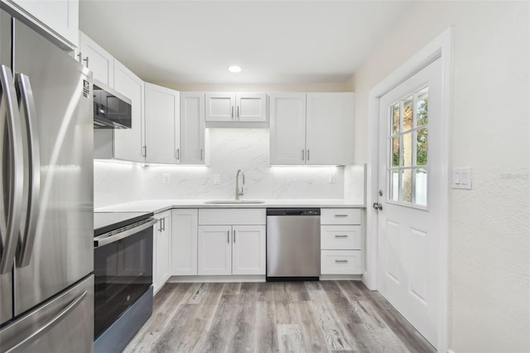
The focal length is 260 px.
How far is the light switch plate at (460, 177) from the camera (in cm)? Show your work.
Edges: (461, 167), (461, 189)
True size ≈ 12.2 cm
Size in pixels = 189 - 167 = 22 px
Distance = focal length × true size / size in pixels = 260 × 12.2 / 22 = 144.2 cm
